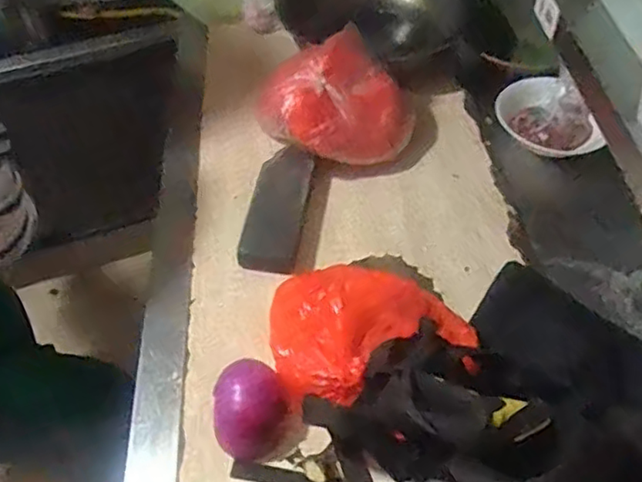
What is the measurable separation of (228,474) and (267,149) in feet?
1.519

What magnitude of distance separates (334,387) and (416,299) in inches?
5.44

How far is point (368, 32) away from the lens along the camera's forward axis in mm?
1268

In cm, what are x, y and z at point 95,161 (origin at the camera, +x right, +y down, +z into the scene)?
(-53.8, -18.9, 143.8)

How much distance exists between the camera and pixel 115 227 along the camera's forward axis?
1.623 metres

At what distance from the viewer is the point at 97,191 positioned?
1537 mm

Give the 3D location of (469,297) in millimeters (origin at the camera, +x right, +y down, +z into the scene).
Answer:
(186, 70, 798)

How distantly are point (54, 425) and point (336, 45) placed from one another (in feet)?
2.214

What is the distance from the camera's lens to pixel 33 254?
64.02 inches

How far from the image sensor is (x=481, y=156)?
929mm

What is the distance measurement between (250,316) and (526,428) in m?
0.362

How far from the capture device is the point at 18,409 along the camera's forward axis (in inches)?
32.77

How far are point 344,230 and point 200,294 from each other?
0.214 metres

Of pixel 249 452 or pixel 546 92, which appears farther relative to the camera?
pixel 546 92

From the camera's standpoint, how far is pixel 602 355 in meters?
0.755

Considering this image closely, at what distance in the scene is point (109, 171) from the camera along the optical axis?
145.8 centimetres

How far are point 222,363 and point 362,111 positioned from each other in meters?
0.387

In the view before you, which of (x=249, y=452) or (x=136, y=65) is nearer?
(x=249, y=452)

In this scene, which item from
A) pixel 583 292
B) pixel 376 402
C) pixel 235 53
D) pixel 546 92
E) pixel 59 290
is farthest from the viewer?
pixel 59 290

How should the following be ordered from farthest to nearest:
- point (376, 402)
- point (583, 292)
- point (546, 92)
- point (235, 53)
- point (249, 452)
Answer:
point (235, 53), point (546, 92), point (583, 292), point (249, 452), point (376, 402)

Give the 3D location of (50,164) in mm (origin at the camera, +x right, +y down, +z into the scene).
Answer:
(-632, -178, 1403)

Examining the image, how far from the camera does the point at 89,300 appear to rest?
176.8cm

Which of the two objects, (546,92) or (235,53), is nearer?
(546,92)
